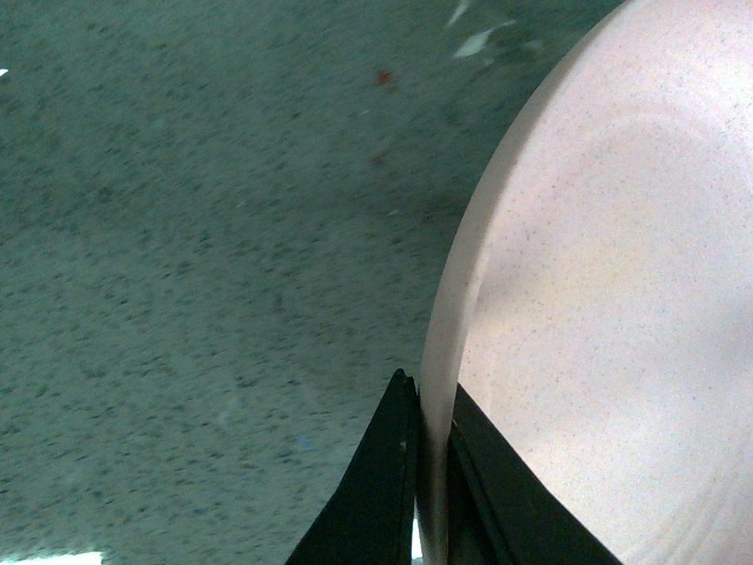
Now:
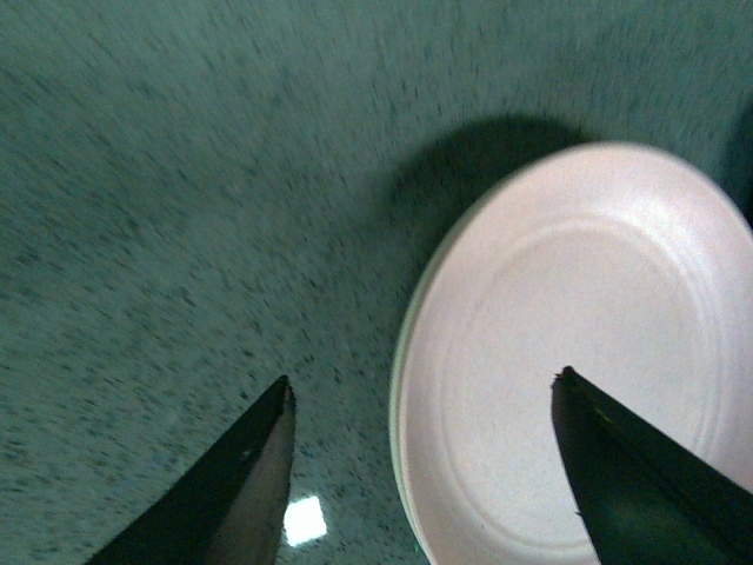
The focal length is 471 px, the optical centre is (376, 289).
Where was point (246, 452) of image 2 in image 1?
on the gripper
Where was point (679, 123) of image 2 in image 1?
out of view
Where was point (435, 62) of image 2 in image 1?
out of view
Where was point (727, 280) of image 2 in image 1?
out of view
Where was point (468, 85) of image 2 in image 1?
out of view
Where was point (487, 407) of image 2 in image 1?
out of view
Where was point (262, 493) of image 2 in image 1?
on the gripper
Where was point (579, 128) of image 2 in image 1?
out of view
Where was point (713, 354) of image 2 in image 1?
out of view
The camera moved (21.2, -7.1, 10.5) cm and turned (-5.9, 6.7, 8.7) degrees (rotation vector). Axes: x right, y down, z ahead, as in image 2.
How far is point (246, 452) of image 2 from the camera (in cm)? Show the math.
Match in image 1: it moves with the camera, so can't triangulate
Estimated depth ≈ 7.5 cm
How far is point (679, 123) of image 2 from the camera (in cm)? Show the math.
Match in image 1: out of view, so can't triangulate
Estimated depth ≈ 27.9 cm
